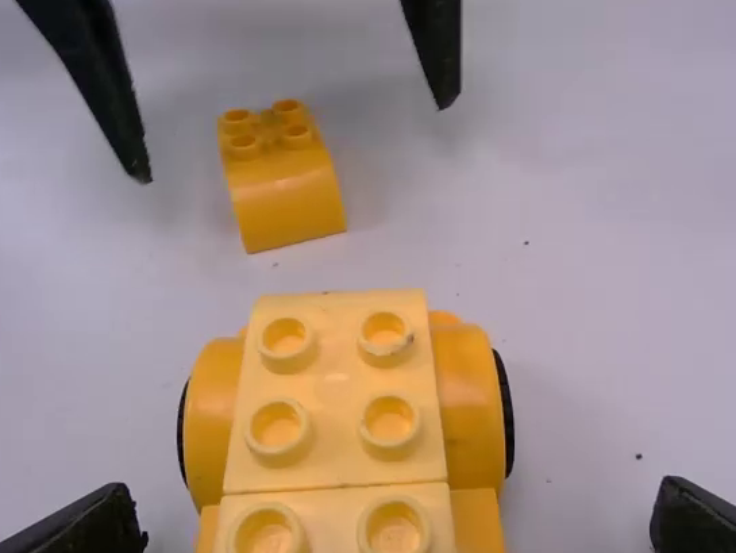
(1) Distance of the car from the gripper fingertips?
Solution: Around 2.3 cm, I'd say.
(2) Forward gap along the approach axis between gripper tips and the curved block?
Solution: 8.7 cm ahead.
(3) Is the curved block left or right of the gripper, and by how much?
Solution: Probably 3.4 cm left.
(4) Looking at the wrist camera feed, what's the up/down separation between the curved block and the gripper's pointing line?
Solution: About 3.8 cm up.
